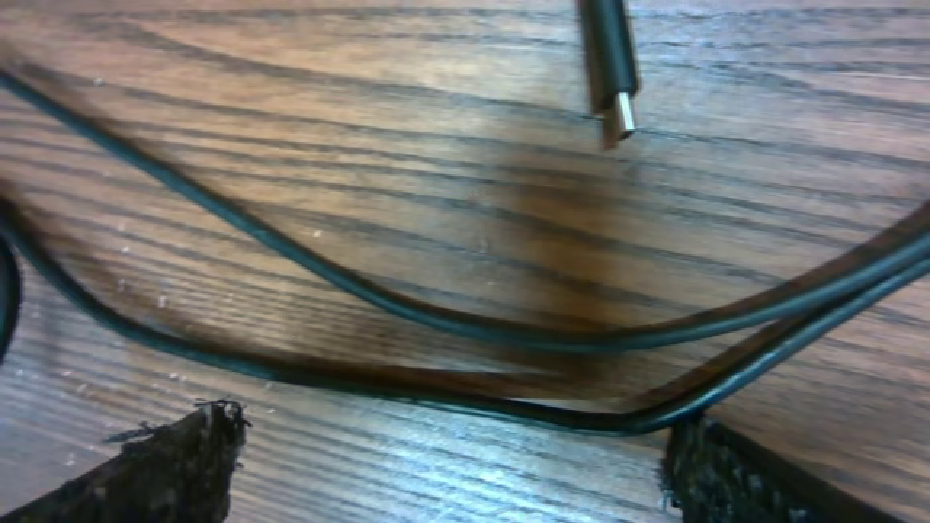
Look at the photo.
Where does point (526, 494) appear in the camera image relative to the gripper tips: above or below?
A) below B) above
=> A
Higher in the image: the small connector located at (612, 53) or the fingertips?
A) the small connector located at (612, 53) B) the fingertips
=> A
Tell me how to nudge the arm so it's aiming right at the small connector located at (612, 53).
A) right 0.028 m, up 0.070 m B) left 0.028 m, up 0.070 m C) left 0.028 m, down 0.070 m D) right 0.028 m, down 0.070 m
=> A
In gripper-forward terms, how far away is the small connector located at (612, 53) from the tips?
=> 0.024 m
